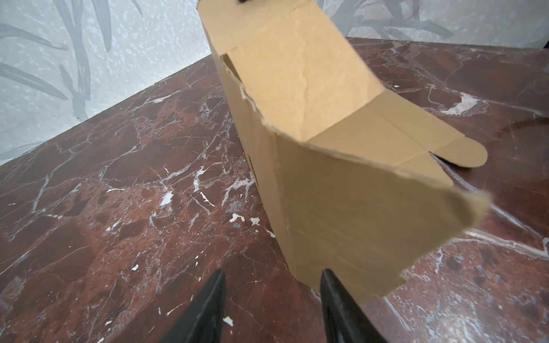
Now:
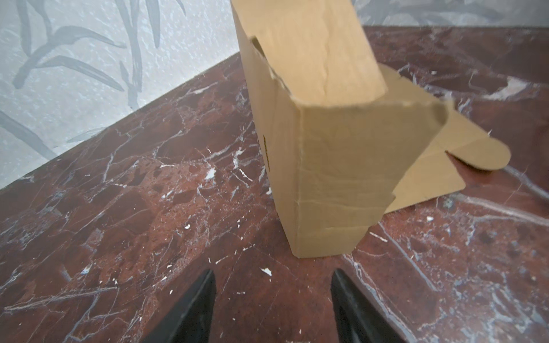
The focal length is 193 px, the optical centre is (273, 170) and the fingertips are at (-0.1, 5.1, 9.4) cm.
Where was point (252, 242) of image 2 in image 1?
[212, 283]
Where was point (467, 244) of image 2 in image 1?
[436, 272]
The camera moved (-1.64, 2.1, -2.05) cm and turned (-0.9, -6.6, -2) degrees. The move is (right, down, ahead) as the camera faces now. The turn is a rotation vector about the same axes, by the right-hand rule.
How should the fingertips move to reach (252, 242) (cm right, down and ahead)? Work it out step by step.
Match in image 1: (212, 283)
Lens distortion: small
Without the rotation = (212, 283) rotated by (0.9, 6.6, 2) degrees = (232, 274)
Parallax in y = 274 − 242 = 32 px
Pixels from centre = 274 − 170 = 104 px
Depth = (focal length × move down − pixels from centre × move ahead) ÷ parallax = (193 × 2.1 − 104 × (-2.05)) ÷ 32 = (405.3 − (-213.2)) ÷ 32 = 618.5 ÷ 32 = 19.3 cm
Right of the camera ≈ -2.1 cm
Down from the camera ≈ 6.7 cm
From the fingertips = (right, down, depth) − fingertips = (-2.1, 6.7, 19.3) − (-0.1, 5.1, 9.4) = (-2.0, 1.6, 9.9) cm
Between the fingers? no
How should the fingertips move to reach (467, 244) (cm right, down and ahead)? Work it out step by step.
Match in image 1: (436, 272)
Lens distortion: small
Without the rotation = (436, 272) rotated by (0.9, 6.6, 2) degrees = (472, 286)
Parallax in y = 286 − 244 = 42 px
Pixels from centre = 286 − 170 = 116 px
Depth = (focal length × move down − pixels from centre × move ahead) ÷ parallax = (193 × 2.1 − 116 × (-2.05)) ÷ 42 = (405.3 − (-237.8)) ÷ 42 = 643.1 ÷ 42 = 15.3 cm
Right of the camera ≈ 15.4 cm
Down from the camera ≈ 5.5 cm
From the fingertips = (right, down, depth) − fingertips = (15.4, 5.5, 15.3) − (-0.1, 5.1, 9.4) = (15.5, 0.4, 5.9) cm
Between the fingers? no
